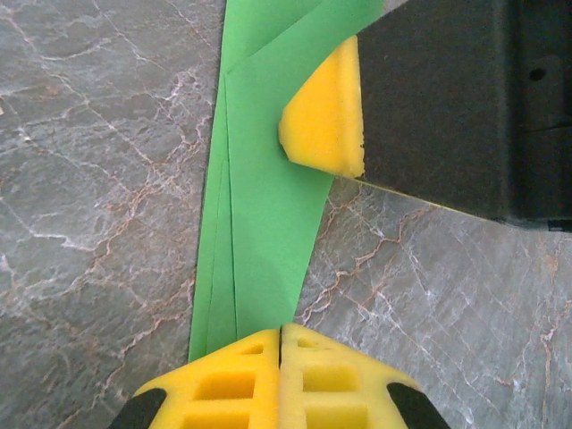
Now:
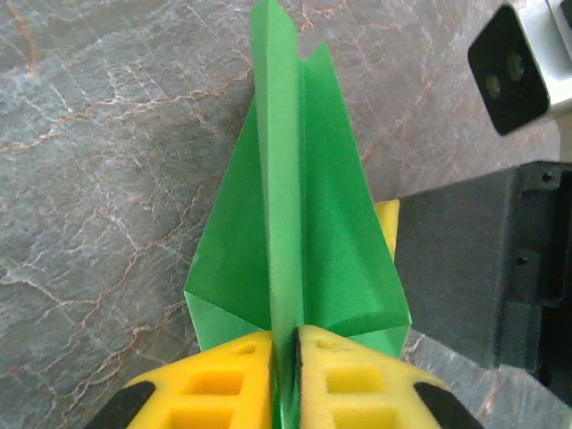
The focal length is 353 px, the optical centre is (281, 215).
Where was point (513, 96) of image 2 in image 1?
out of view
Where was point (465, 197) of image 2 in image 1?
moved
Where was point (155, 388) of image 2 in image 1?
on the gripper
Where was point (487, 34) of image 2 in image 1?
moved
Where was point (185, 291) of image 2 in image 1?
moved
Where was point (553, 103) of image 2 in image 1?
out of view
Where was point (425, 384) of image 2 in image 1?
on the gripper
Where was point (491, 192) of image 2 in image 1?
moved
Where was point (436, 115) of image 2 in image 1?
hidden
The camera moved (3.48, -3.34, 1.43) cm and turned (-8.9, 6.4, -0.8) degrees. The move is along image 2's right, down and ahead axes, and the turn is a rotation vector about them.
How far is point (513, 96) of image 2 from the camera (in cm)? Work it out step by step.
Match in image 1: out of view, so can't triangulate
Estimated depth ≈ 13.1 cm
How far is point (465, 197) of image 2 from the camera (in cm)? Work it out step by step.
Match in image 1: it moved, so can't triangulate
Estimated depth ≈ 10.0 cm
